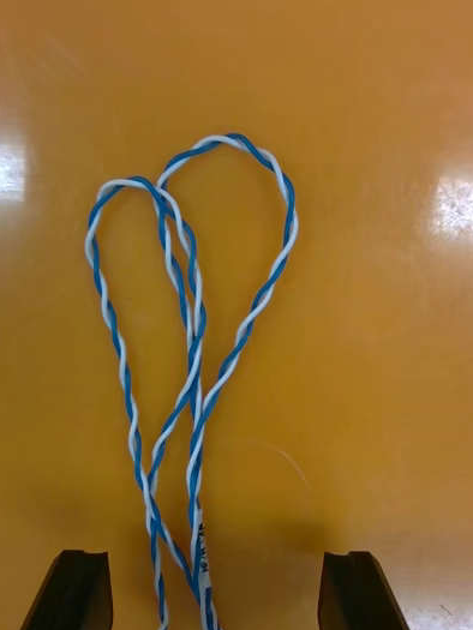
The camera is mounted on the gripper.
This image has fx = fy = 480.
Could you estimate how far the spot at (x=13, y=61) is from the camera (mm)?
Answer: 96 mm
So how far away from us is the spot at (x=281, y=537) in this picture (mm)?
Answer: 110 mm
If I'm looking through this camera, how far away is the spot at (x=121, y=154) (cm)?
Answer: 9.8 cm
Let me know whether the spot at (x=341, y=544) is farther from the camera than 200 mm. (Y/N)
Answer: N
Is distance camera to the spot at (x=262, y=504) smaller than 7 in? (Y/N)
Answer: Y
